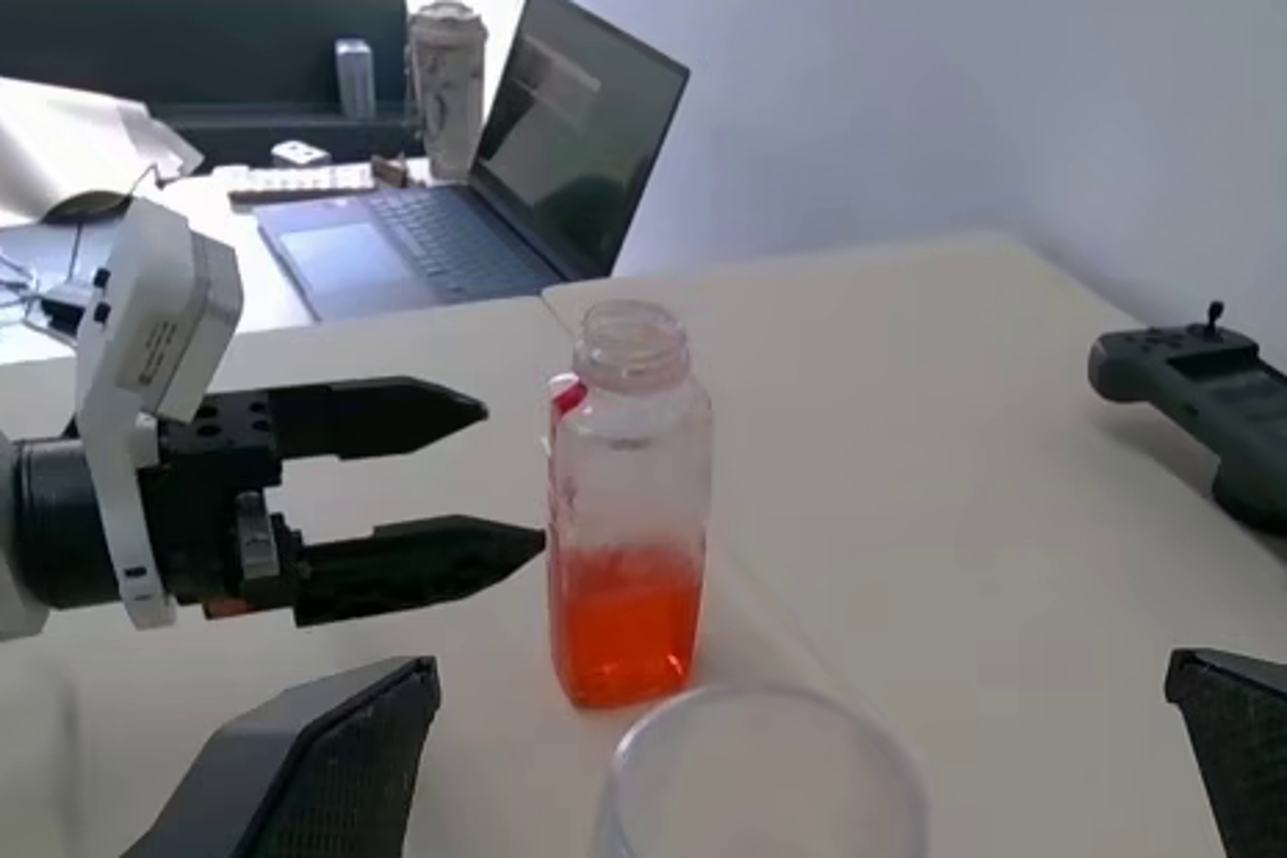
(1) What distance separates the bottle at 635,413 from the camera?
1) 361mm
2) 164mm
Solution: 1)
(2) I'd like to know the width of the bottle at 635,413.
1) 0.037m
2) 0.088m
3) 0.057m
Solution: 3)
